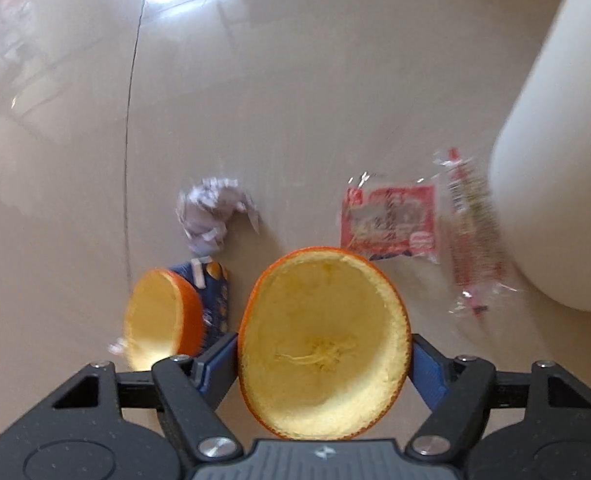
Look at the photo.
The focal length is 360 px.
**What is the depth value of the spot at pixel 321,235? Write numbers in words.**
Thirty centimetres.

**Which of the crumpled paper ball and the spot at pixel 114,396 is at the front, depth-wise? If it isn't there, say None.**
The spot at pixel 114,396.

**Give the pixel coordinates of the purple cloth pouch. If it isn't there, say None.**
None

